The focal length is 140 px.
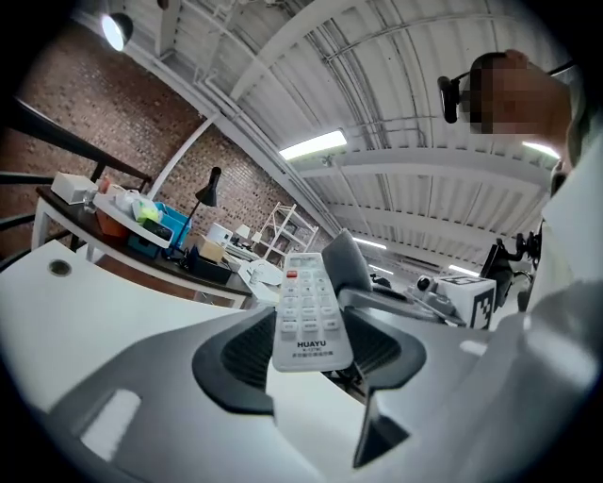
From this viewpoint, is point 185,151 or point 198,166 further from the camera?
point 198,166

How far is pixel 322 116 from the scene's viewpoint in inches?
62.61

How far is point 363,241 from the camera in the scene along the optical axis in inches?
145.77

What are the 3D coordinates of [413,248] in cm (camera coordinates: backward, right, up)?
(-336.9, 301.7, -30.8)

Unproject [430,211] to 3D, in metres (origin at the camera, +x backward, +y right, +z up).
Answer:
(-2.043, 2.265, 0.464)

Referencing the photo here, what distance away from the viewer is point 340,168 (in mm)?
2017

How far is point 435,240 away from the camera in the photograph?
2.58m

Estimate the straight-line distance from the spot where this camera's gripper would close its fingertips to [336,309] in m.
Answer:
0.02

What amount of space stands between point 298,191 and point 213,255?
292.2cm

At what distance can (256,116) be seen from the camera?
2.01 m

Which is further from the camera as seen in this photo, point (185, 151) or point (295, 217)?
point (295, 217)

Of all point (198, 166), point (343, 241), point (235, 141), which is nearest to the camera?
point (343, 241)

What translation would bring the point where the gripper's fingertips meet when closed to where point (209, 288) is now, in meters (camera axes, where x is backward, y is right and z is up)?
(-0.472, -0.460, -0.189)

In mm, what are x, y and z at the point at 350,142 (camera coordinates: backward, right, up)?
(-1805, 684, 1393)

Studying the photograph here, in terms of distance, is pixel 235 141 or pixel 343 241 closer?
pixel 343 241

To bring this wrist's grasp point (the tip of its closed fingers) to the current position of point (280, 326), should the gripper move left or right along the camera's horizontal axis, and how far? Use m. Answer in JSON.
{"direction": "left", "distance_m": 0.027}

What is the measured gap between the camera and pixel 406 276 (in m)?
3.90

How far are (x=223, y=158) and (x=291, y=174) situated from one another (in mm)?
1309

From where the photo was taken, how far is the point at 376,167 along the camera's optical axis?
5.436ft

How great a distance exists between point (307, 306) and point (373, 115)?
6.742ft

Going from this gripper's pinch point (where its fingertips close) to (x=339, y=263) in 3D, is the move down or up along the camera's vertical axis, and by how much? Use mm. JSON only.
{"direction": "up", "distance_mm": 29}

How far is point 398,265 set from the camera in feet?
13.44

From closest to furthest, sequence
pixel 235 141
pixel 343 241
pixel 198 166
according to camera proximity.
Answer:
pixel 343 241 < pixel 198 166 < pixel 235 141

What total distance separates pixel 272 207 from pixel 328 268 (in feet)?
9.89

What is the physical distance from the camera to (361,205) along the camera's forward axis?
3164 mm

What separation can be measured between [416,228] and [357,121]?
2.21m

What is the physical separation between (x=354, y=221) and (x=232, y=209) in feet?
10.55
